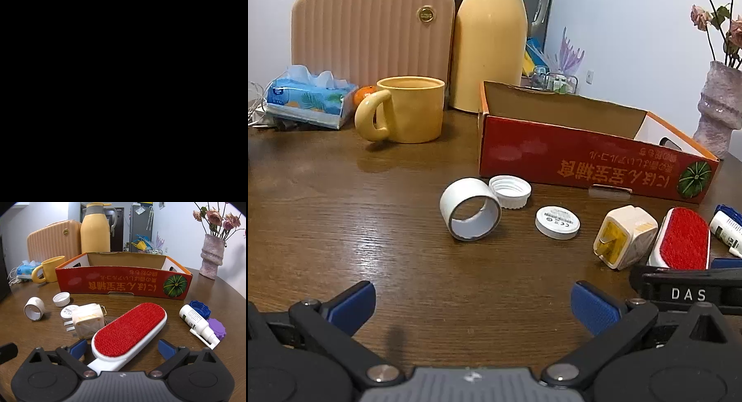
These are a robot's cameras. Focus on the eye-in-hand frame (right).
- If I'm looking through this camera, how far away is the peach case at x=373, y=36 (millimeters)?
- 442mm
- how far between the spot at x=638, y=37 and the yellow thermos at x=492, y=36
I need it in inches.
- 48.1in
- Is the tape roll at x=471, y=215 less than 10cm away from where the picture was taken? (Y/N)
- N
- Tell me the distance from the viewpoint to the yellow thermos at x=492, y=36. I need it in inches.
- 19.0in
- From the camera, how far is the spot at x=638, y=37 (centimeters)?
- 128.5cm
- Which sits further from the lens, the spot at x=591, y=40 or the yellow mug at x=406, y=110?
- The spot at x=591, y=40
